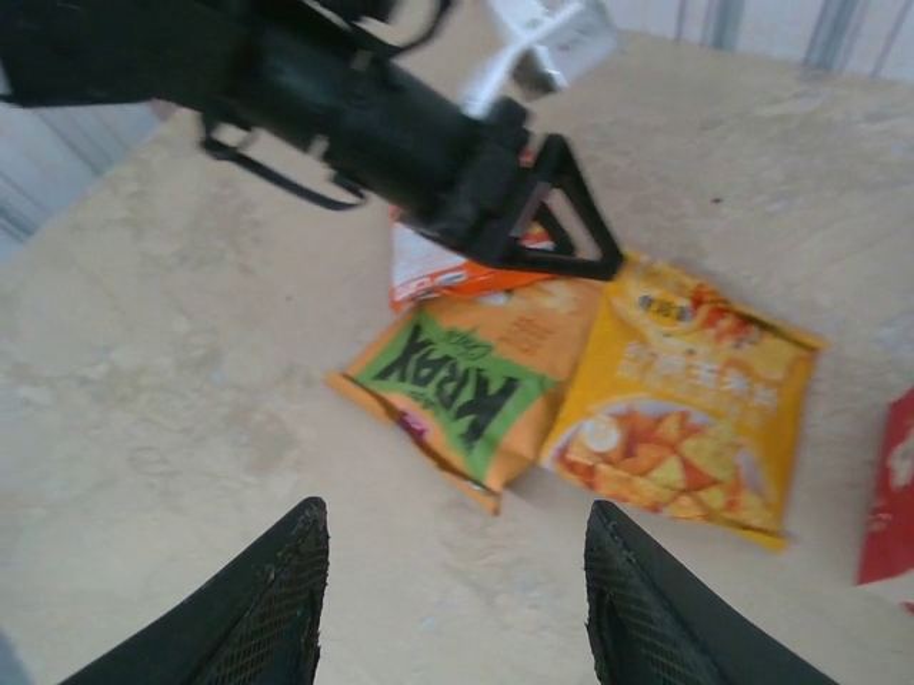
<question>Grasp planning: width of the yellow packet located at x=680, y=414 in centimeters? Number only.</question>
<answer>12</answer>
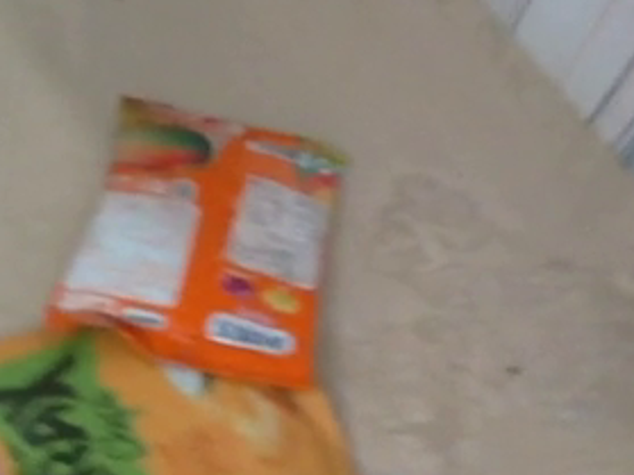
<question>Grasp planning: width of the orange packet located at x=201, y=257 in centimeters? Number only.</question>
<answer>12</answer>
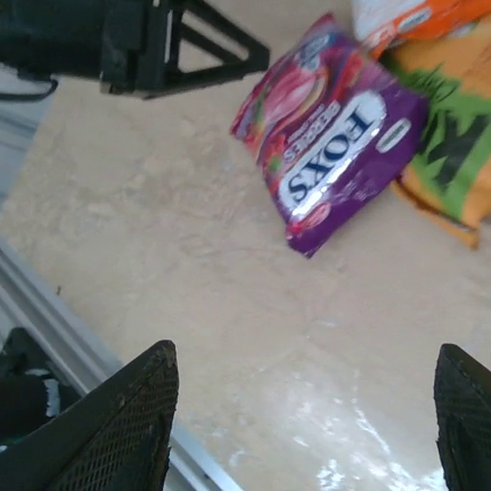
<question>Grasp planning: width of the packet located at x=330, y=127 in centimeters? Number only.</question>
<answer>11</answer>
